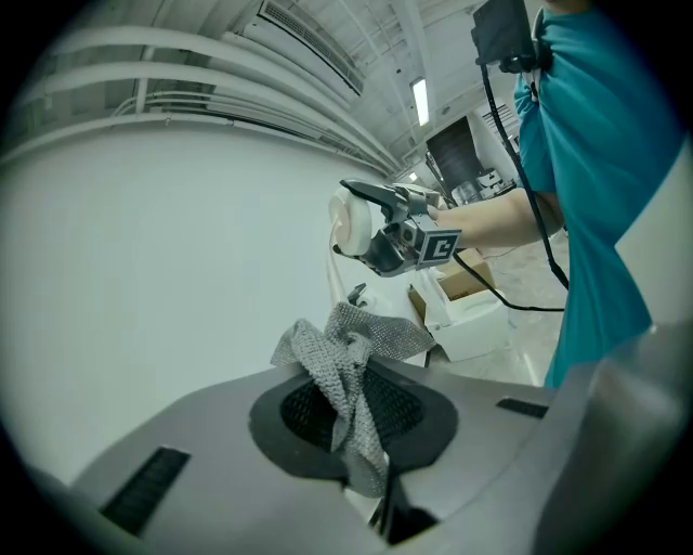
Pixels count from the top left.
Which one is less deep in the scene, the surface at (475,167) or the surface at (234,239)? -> surface at (234,239)
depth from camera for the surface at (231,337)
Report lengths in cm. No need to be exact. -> 45
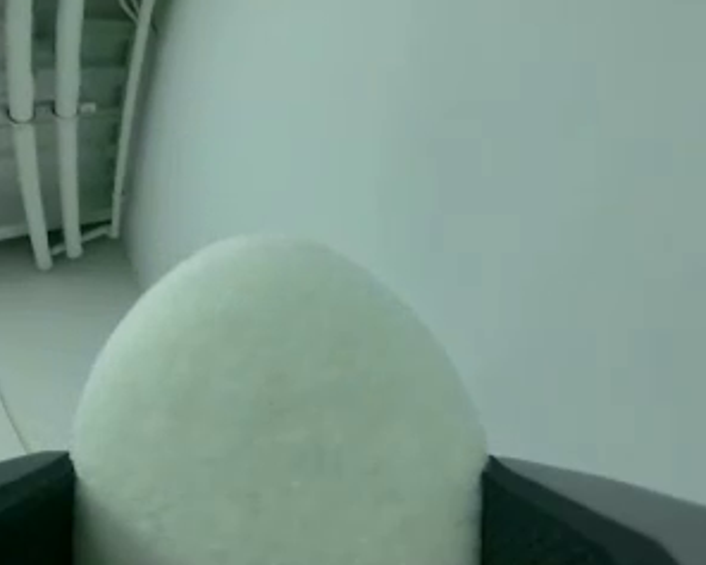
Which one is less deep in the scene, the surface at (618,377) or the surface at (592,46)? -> surface at (592,46)
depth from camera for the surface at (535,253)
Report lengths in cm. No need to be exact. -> 48
